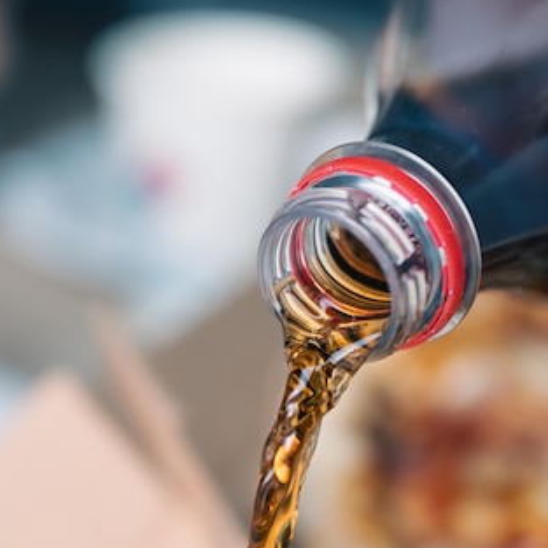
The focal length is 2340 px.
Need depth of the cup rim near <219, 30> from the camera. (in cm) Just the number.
75.4
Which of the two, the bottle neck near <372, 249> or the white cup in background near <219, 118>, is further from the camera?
white cup in background
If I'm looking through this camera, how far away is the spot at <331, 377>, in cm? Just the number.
36.6
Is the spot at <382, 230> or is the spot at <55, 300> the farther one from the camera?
spot at <55, 300>
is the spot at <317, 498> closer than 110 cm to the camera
Yes
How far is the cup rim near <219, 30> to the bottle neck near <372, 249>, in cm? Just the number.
42.2
